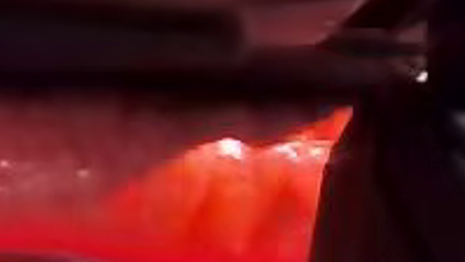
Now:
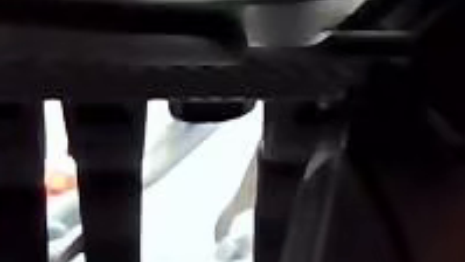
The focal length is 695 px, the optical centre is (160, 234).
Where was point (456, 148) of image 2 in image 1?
on the gripper
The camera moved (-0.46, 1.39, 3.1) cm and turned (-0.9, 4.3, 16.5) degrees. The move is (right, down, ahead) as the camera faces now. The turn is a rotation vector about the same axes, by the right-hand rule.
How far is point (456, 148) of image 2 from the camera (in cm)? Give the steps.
Same point in image 1: it moves with the camera, so can't triangulate
Depth ≈ 5.4 cm
